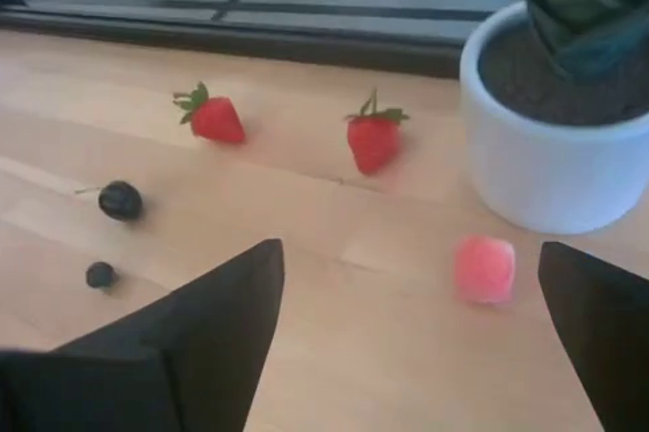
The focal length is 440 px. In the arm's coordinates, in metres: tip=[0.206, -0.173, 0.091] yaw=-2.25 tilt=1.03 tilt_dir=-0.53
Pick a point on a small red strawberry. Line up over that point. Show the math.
Small red strawberry: at (210, 112)
Spot straight below the gripper: (461, 377)
Error right in the image ≈ -0.147 m
Error up in the image ≈ 0.171 m
Image right, in the arm's axes = (cos(yaw), sin(yaw)) = (cos(-2.25), sin(-2.25)) = (-0.628, -0.778)
Image up, in the arm's axes = (-sin(yaw), cos(yaw)) = (0.778, -0.628)
Move = error right * image right + error up * image up = -0.147 * (-0.628, -0.778) + 0.171 * (0.778, -0.628) = (0.225, 0.007) m
New position = tip + move = (0.206, -0.173) + (0.225, 0.007) = (0.431, -0.166) m
Length of the move = sqrt(0.225^2 + 0.007^2) = 0.225 m
Already lined up (within 0.02 m)? 0.225 >= 0.02, so no
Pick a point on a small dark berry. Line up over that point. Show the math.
Small dark berry: at (121, 204)
Spot straight below the gripper: (461, 377)
Error right in the image ≈ -0.199 m
Error up in the image ≈ 0.110 m
Image right, in the arm's axes = (cos(yaw), sin(yaw)) = (cos(-2.25), sin(-2.25)) = (-0.628, -0.778)
Image up, in the arm's axes = (-sin(yaw), cos(yaw)) = (0.778, -0.628)
Move = error right * image right + error up * image up = -0.199 * (-0.628, -0.778) + 0.110 * (0.778, -0.628) = (0.211, 0.086) m
New position = tip + move = (0.206, -0.173) + (0.211, 0.086) = (0.417, -0.087) m
Length of the move = sqrt(0.211^2 + 0.086^2) = 0.228 m
Already lined up (within 0.02 m)? 0.228 >= 0.02, so no
